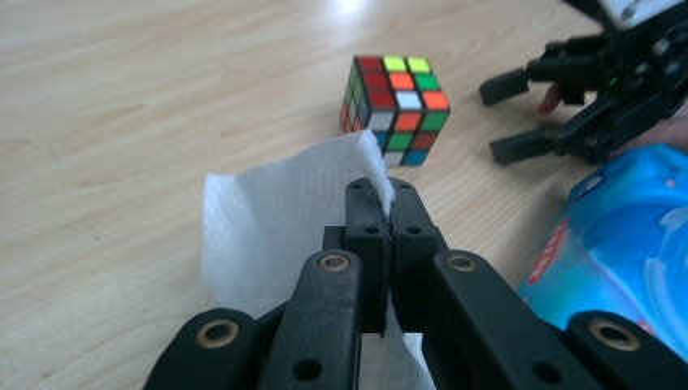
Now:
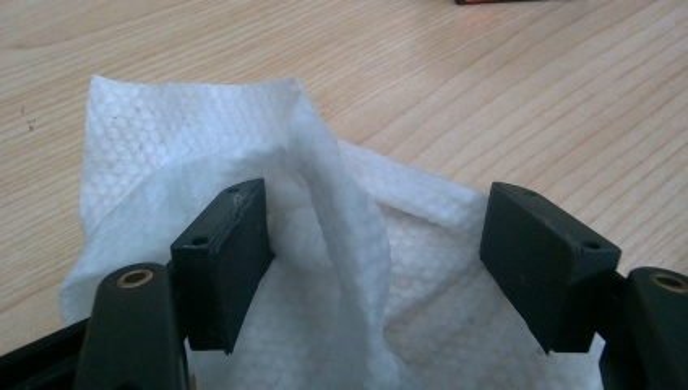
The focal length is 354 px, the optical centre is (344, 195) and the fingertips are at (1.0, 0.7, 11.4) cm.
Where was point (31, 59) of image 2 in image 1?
[93, 193]
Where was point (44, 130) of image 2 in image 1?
[106, 240]
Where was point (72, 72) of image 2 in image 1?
[121, 202]
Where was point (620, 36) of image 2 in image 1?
[437, 188]
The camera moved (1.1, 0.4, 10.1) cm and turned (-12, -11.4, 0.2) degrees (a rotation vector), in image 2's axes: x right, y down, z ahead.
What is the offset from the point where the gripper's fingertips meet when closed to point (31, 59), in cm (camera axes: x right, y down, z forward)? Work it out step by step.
Match in image 1: (93, 193)
Lens distortion: small
With the camera's turn undone = (93, 193) rotated by (12, 11.4, -0.2) degrees = (183, 122)
Parallax in x = 183 - 31 = 152 px
Pixels from centre = 183 - 344 = -161 px
Depth = (focal length * move right - pixels from centre * move ahead) / parallax = (354 * 1.1 - (-161) * 10.1) / 152 = (389.4 - (-1626.1)) / 152 = 2015.5 / 152 = 13.3 cm
Right of the camera ≈ -11.9 cm
Down from the camera ≈ -5.2 cm
Offset = (right, down, depth) - fingertips = (-11.9, -5.2, 13.3) - (1.0, 0.7, 11.4) = (-12.9, -5.9, 1.9) cm
Would closing now pinch that exact spot? no
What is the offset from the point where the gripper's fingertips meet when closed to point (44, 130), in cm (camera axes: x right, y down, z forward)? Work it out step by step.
Match in image 1: (106, 240)
Lens distortion: small
With the camera's turn undone = (106, 240) rotated by (12, 11.4, -0.2) degrees = (198, 165)
Parallax in x = 198 - 44 = 154 px
Pixels from centre = 198 - 344 = -146 px
Depth = (focal length * move right - pixels from centre * move ahead) / parallax = (354 * 1.1 - (-146) * 10.1) / 154 = (389.4 - (-1474.6)) / 154 = 1864 / 154 = 12.1 cm
Right of the camera = (x - centre x) * depth / focal length = (44 - 344) * 12.1 / 354 = -10.3 cm
Down from the camera = (y - centre y) * depth / focal length = (130 - 195) * 12.1 / 354 = -2.2 cm
Offset = (right, down, depth) - fingertips = (-10.3, -2.2, 12.1) - (1.0, 0.7, 11.4) = (-11.3, -2.9, 0.7) cm
Would closing now pinch that exact spot? no
